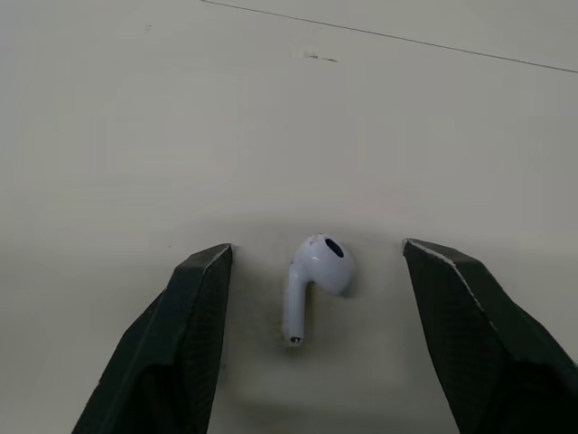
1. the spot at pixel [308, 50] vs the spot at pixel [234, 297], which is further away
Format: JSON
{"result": "spot at pixel [308, 50]"}
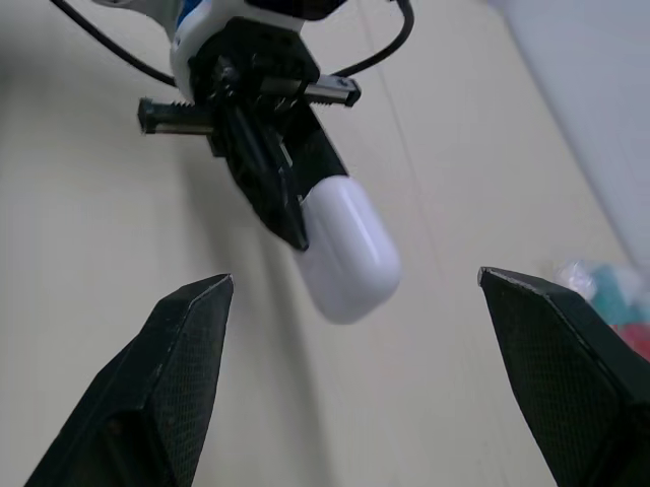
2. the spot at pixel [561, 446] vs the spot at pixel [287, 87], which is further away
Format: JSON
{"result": "spot at pixel [287, 87]"}
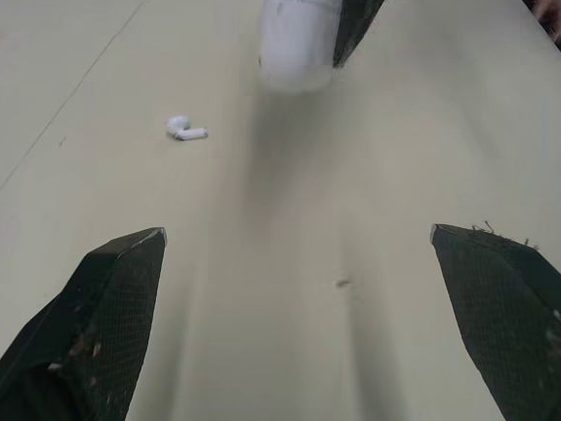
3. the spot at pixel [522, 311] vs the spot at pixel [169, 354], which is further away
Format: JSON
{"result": "spot at pixel [169, 354]"}
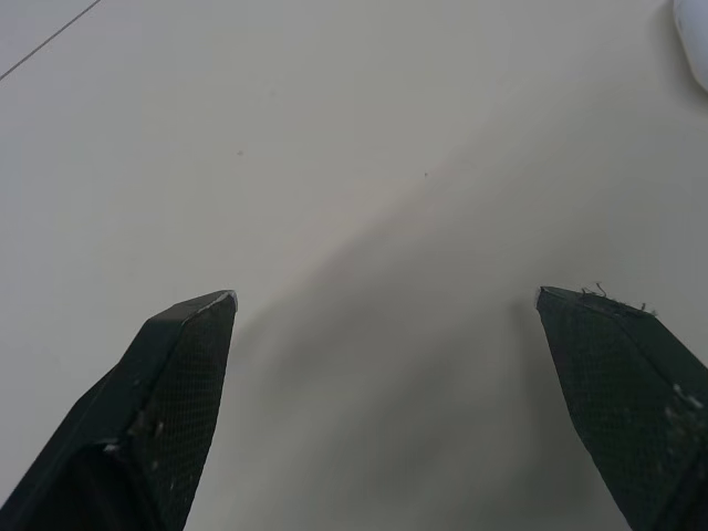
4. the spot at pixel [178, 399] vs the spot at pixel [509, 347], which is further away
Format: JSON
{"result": "spot at pixel [509, 347]"}
